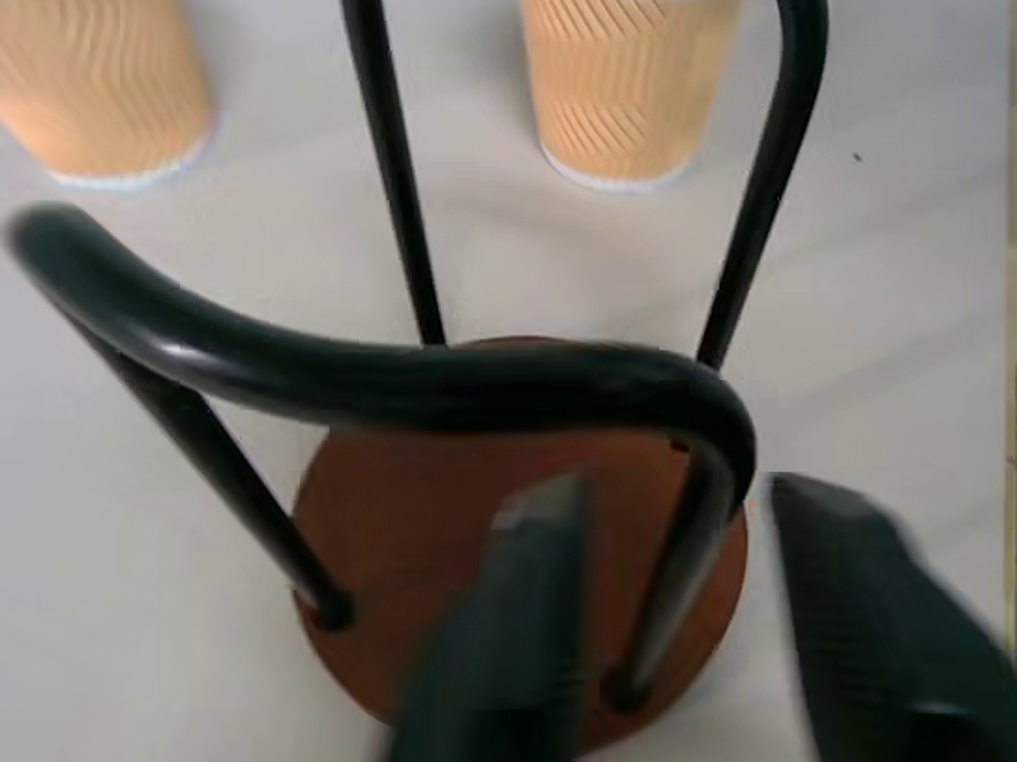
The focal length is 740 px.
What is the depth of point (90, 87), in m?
0.202
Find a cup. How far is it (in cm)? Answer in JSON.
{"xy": [626, 64], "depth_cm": 20.4}
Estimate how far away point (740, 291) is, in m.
0.144
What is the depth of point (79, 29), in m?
0.188
